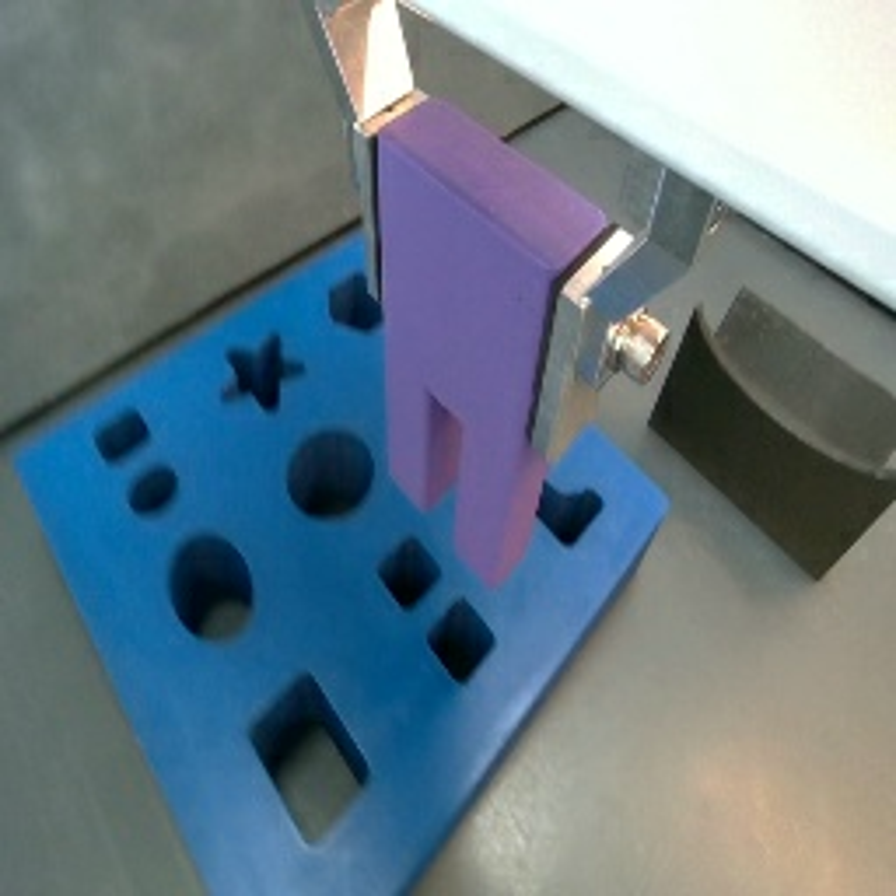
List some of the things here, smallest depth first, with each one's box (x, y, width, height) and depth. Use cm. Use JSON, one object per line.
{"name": "blue board with holes", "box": [18, 242, 647, 654], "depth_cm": 22.3}
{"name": "black curved block", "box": [651, 290, 245, 288], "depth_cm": 29.4}

